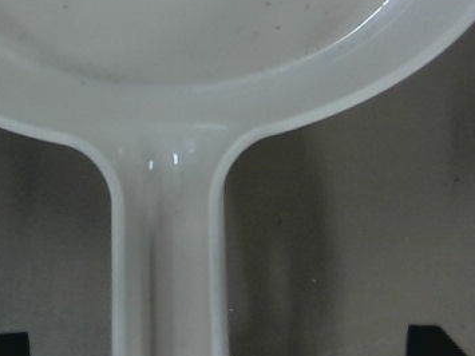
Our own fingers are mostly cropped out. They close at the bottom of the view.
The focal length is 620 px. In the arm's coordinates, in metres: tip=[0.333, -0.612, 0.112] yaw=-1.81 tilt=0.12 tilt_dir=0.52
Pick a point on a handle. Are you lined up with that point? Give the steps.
Handle: pixel (174, 309)
Going straight down, the gripper lands at: (215, 302)
Gap right in the picture ≈ -0.014 m
Gap up in the picture ≈ -0.003 m
Picture right, in the arm's axes = (cos(yaw), sin(yaw)) = (cos(-1.81), sin(-1.81)) = (-0.237, -0.972)
Picture up, in the arm's axes = (-sin(yaw), cos(yaw)) = (0.972, -0.237)
Move = gap right · picture right + gap up · picture up = -0.014 · (-0.237, -0.972) + (-0.003) · (0.972, -0.237) = (0.000, 0.014) m
New position = tip + move = (0.333, -0.612) + (0.000, 0.014) = (0.333, -0.598) m
Distance to move = √(0.000² + 0.014²) = 0.014 m
Lined up (within 0.02 m)? 0.014 < 0.02, so yes
